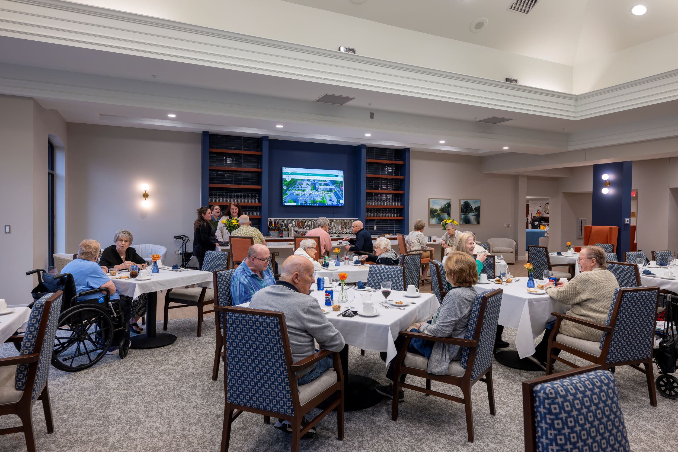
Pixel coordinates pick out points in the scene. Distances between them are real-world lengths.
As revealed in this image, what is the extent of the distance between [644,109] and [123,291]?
30.1 feet

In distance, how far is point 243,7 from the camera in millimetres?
5875

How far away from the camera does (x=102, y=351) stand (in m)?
4.12

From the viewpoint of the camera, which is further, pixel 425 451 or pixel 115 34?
pixel 115 34

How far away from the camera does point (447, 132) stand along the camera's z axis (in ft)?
29.1

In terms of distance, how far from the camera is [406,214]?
11461 mm

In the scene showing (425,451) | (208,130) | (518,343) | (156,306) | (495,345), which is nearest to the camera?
(425,451)

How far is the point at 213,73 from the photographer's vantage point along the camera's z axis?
19.1 feet

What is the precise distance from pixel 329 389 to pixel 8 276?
5.65 meters

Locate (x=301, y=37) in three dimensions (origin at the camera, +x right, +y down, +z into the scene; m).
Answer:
(-0.59, -2.97, 6.29)

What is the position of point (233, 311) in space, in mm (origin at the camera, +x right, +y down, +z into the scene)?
(-612, 495, 2322)

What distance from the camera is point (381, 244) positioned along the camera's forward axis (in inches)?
231

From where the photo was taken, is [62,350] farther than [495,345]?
No

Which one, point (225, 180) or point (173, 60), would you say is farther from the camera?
point (225, 180)

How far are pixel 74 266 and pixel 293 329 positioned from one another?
2.97 m

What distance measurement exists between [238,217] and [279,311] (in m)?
7.45

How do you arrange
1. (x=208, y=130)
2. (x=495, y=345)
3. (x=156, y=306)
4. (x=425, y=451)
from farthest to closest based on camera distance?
1. (x=208, y=130)
2. (x=156, y=306)
3. (x=495, y=345)
4. (x=425, y=451)

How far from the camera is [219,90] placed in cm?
682

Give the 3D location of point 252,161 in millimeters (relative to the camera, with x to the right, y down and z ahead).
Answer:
(-2129, -1603, 9883)

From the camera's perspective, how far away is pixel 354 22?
6.65m

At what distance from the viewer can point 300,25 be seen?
20.6 feet

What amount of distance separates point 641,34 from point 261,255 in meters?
8.32

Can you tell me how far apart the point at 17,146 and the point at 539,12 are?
8878 millimetres
